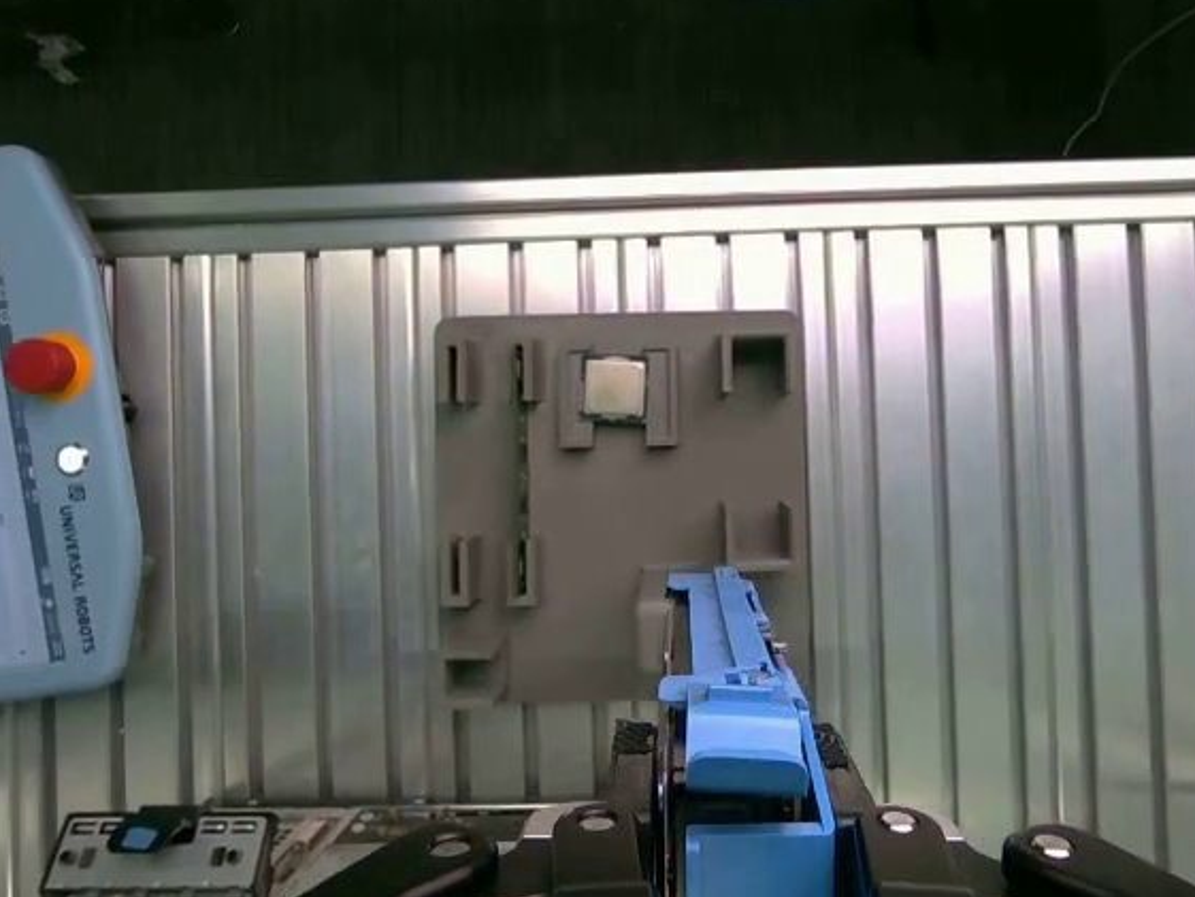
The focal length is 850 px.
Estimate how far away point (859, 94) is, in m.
1.304
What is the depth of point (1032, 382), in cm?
48.3
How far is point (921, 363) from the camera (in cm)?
48.3
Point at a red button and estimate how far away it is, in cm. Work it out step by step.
Position in the image: (41, 367)
Opposite edges: (41, 339), (41, 393)
Size in pixels = 393 − 339 = 54 px
Actual size ≈ 2.7 cm
Distance = focal length × actual size / size in pixels = 850 × 2.7 / 54 = 42.5 cm
